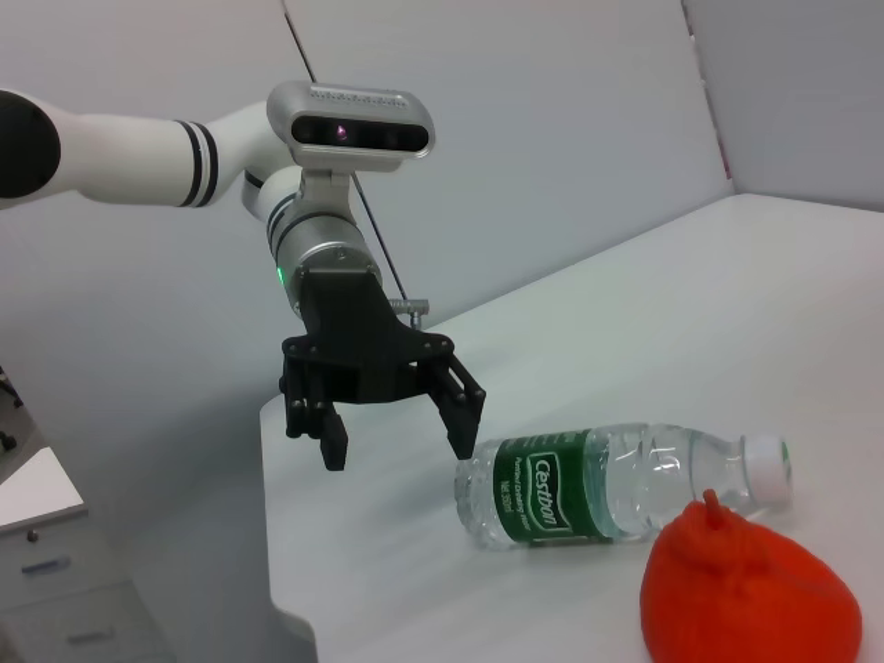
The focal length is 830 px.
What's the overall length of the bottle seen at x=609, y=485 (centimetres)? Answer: Approx. 17.7 cm.
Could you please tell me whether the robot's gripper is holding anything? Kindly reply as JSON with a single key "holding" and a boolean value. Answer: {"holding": false}
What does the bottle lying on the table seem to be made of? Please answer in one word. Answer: Plastic
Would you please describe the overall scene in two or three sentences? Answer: A white robot arm with a black gripper and a mounted camera reaches over a white table. A bottle with a green label lies on its side on the table, with a bright red-orange, rounded object in front of it. Plain grey panels surround the table, and a white drawer unit is partly visible at the lower left.
